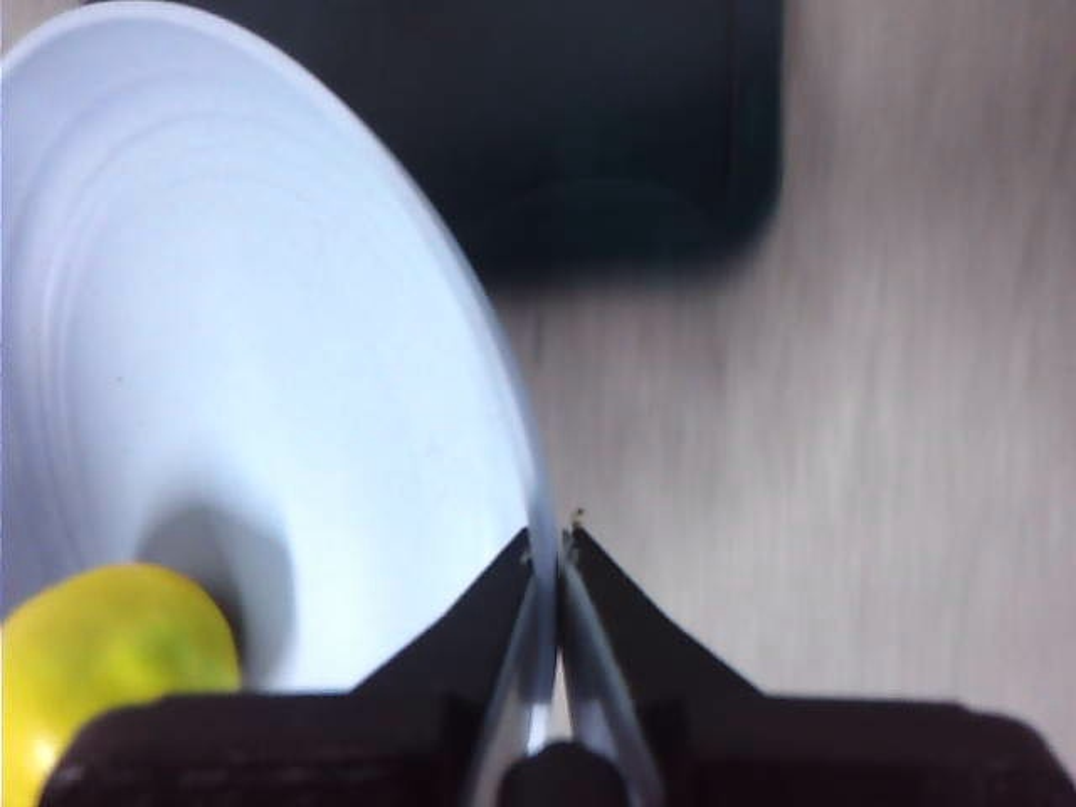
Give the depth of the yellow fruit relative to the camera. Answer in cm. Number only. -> 17.1
